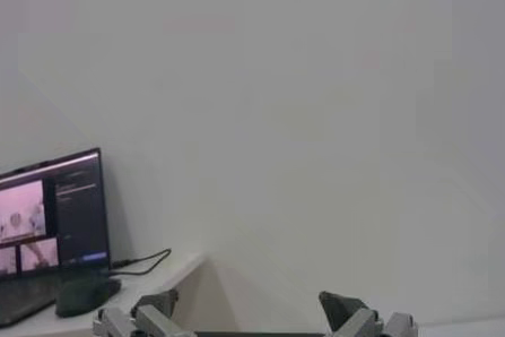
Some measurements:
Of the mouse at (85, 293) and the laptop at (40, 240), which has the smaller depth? The mouse.
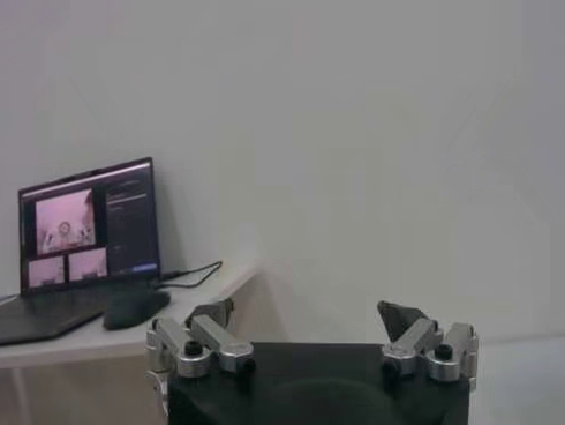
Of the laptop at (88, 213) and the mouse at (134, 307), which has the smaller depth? The mouse.
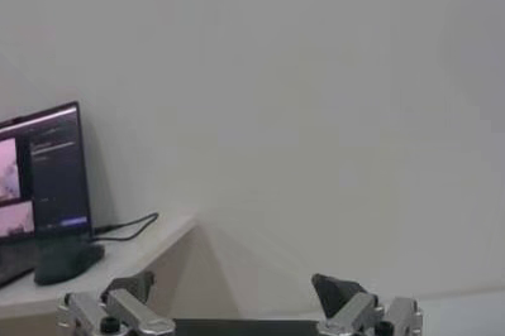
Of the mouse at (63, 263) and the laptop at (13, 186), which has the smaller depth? The mouse.
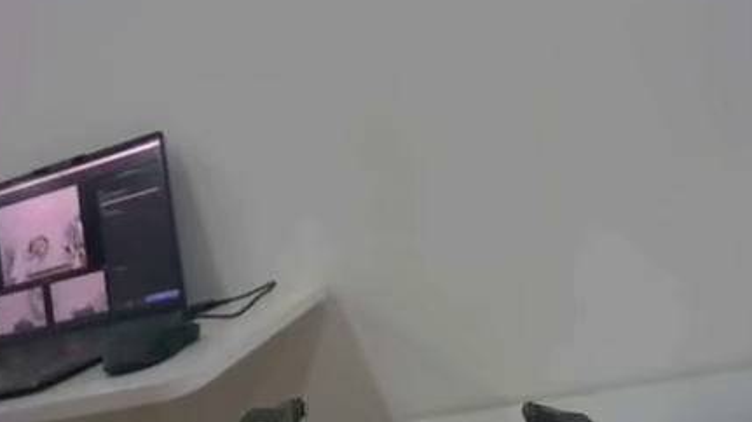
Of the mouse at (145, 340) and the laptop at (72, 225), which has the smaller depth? The mouse.
